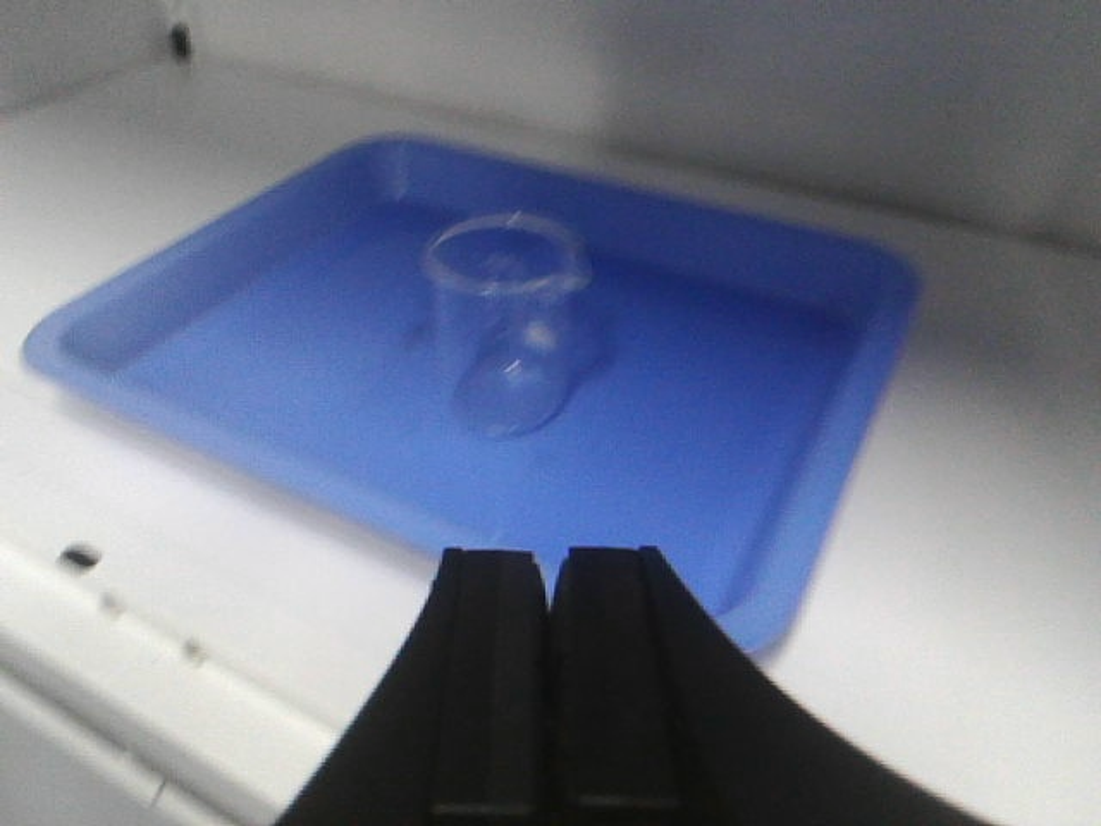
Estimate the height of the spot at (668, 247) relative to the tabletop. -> 1.6 cm.
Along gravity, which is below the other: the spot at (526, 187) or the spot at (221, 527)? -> The spot at (221, 527).
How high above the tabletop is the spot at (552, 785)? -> 17.4 cm.
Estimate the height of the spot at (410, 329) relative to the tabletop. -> 0.0 cm.
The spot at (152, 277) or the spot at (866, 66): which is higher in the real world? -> The spot at (866, 66).
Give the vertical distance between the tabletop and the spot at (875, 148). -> 3.7 cm.
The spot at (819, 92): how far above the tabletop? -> 6.3 cm.
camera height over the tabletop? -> 24.4 cm.
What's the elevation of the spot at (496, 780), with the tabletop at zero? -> 17.5 cm.
